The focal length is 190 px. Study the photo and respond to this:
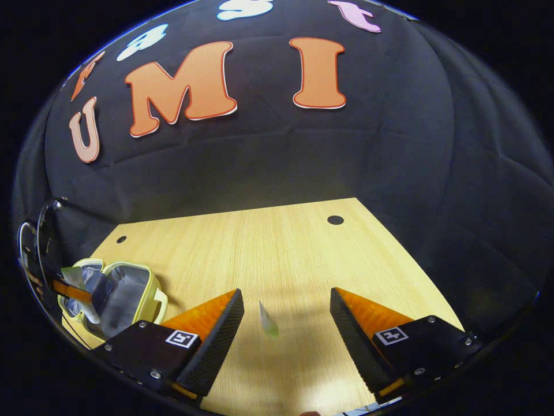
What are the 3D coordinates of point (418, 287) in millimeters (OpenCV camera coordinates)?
(313, 197, 287)

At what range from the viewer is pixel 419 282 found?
0.30 m

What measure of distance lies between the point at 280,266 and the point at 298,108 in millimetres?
466

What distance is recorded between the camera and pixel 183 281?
38.0cm

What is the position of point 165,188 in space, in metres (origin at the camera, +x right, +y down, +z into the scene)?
(-0.381, -0.078, 0.553)

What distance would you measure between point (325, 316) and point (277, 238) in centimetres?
27.9

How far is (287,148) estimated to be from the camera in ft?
1.72

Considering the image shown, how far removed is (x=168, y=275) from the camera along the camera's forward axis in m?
0.39

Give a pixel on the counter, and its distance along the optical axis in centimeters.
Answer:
[280, 242], 49.3 centimeters

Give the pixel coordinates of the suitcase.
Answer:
(124, 294)

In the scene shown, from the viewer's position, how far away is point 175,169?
0.51 metres

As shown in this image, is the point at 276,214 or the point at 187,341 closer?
the point at 187,341

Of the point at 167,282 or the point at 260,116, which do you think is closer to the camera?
the point at 167,282

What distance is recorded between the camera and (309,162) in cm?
56.2

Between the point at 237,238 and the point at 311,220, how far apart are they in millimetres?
235

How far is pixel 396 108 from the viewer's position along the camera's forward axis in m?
0.43

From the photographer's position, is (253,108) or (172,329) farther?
(253,108)

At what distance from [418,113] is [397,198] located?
379mm

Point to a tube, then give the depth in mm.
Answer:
[268,319], 286 mm

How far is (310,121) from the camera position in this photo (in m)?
0.47
